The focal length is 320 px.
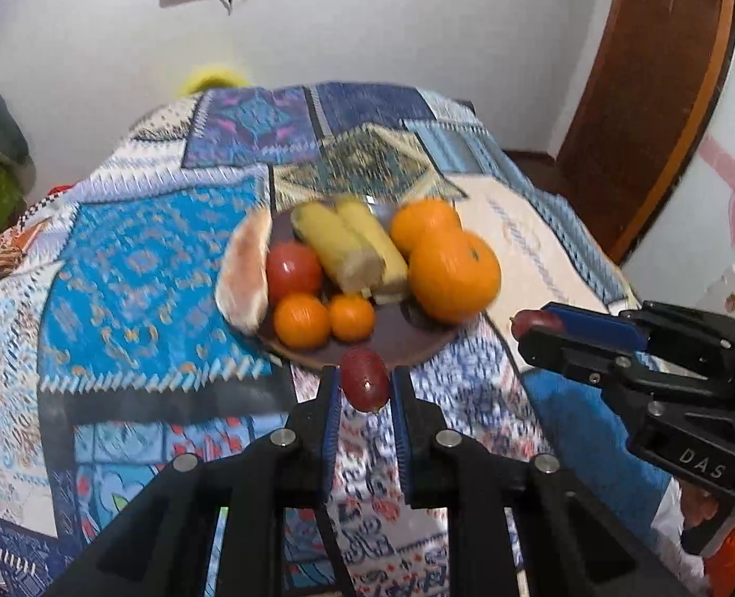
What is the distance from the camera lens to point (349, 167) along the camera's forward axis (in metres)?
0.379

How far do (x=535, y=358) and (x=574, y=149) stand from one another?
2188 millimetres

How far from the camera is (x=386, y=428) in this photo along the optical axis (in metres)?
0.197

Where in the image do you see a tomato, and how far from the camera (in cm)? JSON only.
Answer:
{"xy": [293, 269], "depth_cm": 21.9}

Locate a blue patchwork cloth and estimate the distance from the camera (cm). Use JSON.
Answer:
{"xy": [156, 280], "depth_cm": 23.5}

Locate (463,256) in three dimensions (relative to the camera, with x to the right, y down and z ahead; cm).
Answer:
(6.2, -2.7, 20.2)

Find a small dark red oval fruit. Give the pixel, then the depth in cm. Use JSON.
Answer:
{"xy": [365, 389], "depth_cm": 12.2}

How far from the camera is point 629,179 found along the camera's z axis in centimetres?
128.7

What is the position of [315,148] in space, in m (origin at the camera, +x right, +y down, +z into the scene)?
(-0.075, -0.214, 0.424)

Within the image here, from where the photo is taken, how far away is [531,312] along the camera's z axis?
139mm

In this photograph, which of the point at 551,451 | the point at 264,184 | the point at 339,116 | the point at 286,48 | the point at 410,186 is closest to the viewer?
the point at 551,451

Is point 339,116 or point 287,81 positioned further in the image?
point 287,81

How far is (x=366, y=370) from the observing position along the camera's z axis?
12.9 cm

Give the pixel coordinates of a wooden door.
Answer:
(645, 86)

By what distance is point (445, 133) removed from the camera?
19.03 inches

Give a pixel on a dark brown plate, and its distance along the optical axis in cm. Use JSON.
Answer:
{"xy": [398, 342], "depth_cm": 23.3}

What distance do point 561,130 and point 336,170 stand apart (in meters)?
2.096

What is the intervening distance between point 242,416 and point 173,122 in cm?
43.9

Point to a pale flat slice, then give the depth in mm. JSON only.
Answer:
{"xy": [245, 276], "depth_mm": 200}

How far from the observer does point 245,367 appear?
0.203m

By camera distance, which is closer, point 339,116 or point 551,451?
point 551,451

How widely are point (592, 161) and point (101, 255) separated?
2.232 meters

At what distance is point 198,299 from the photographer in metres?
0.233
